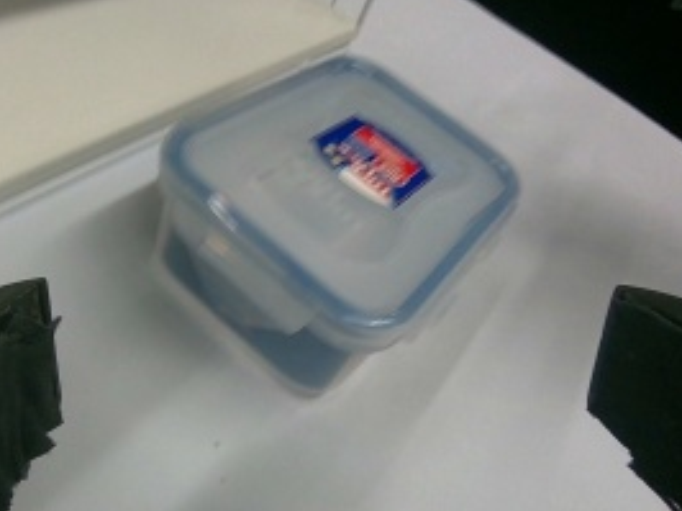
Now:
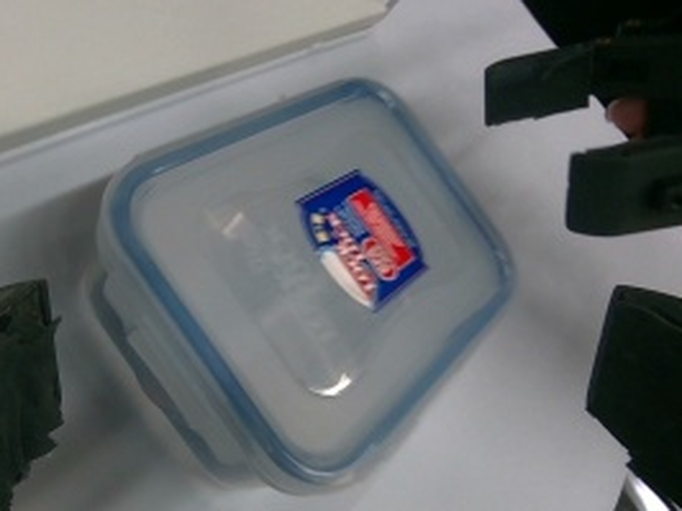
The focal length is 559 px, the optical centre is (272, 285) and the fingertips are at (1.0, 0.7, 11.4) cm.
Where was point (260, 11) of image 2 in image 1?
[251, 43]
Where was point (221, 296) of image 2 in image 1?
[265, 205]
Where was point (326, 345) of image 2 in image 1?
[358, 232]
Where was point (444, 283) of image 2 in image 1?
[453, 186]
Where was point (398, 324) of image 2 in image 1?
[418, 216]
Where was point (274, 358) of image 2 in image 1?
[317, 243]
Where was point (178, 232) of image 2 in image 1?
[222, 166]
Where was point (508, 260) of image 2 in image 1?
[507, 166]
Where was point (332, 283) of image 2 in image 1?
[351, 191]
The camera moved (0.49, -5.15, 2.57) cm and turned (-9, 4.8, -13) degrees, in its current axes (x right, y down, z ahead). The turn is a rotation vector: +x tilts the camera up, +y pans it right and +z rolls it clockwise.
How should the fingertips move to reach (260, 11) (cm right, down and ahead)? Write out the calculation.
Same point in image 1: (251, 43)
Lens distortion: small
With the camera's turn undone = (251, 43) rotated by (9, -4.8, 13) degrees = (271, -74)
Disparity in y = -74 - 11 = -85 px
Pixels from centre = -74 - 285 = -359 px
Depth = (focal length * move down - pixels from centre * move ahead) / disparity = (559 * (-5.15) - (-359) * 2.57) / (-85) = (-2878.85 - (-922.63)) / (-85) = -1956.22 / (-85) = 23.0 cm
Right of the camera = (x - centre x) * depth / focal length = (260 - 272) * 23.0 / 559 = -0.5 cm
Down from the camera = (y - centre y) * depth / focal length = (11 - 285) * 23.0 / 559 = -11.3 cm
Offset = (right, down, depth) - fingertips = (-0.5, -11.3, 23.0) - (1.0, 0.7, 11.4) = (-1.5, -12.0, 11.6) cm
If I closed now, would that point be between the fingertips? no
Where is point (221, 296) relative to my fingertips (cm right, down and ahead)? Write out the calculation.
Same point in image 1: (265, 205)
Lens distortion: small
With the camera's turn undone = (265, 205) rotated by (9, -4.8, 13) degrees = (246, 108)
Disparity in y = 108 - 296 = -188 px
Pixels from centre = 108 - 285 = -177 px
Depth = (focal length * move down - pixels from centre * move ahead) / disparity = (559 * (-5.15) - (-177) * 2.57) / (-188) = (-2878.85 - (-454.89)) / (-188) = -2423.96 / (-188) = 12.9 cm
Right of the camera = (x - centre x) * depth / focal length = (221 - 272) * 12.9 / 559 = -1.2 cm
Down from the camera = (y - centre y) * depth / focal length = (296 - 285) * 12.9 / 559 = 0.3 cm
Offset = (right, down, depth) - fingertips = (-1.2, 0.3, 12.9) - (1.0, 0.7, 11.4) = (-2.2, -0.4, 1.5) cm
If I closed now, would that point be between the fingertips? no
